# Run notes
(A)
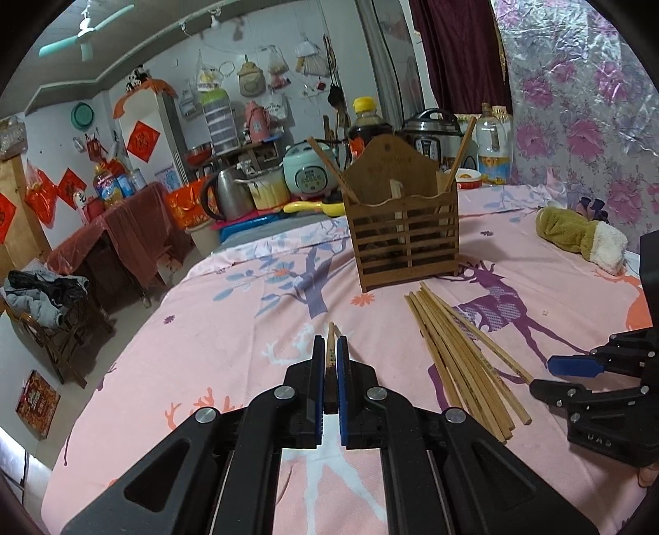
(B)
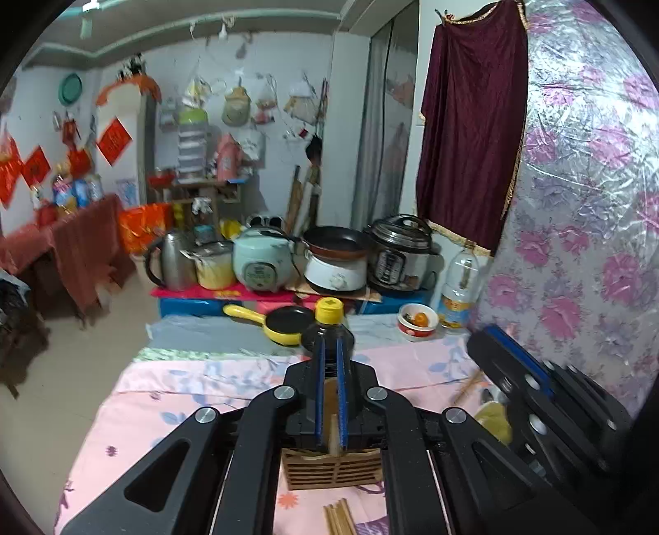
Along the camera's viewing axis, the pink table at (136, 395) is 0.39 m out.
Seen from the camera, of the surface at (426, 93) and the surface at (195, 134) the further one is the surface at (195, 134).
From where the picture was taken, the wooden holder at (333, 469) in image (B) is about 0.27 m away.
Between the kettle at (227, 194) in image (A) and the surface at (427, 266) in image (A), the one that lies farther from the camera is the kettle at (227, 194) in image (A).
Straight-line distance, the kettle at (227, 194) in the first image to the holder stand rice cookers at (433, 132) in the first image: 0.84 m.
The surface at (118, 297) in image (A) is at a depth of 1.78 m.
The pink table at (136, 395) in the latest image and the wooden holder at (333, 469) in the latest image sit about 0.44 m from each other.
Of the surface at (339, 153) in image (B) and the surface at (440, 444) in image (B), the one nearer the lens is the surface at (440, 444) in image (B).
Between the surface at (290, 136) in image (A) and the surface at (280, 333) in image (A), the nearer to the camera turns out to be the surface at (280, 333) in image (A).
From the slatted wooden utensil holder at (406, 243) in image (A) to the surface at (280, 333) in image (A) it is 0.19 m.
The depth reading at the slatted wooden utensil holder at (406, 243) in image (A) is 0.31 m.
